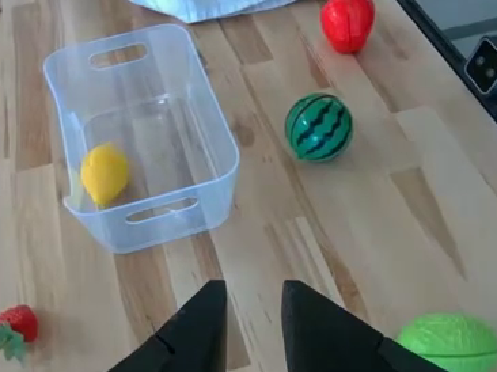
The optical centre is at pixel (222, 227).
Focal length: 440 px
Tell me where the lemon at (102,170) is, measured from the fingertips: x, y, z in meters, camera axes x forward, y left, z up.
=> (0.285, 0.117, 0.070)
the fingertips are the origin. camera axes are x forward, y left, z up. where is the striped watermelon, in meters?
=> (0.285, -0.077, 0.117)
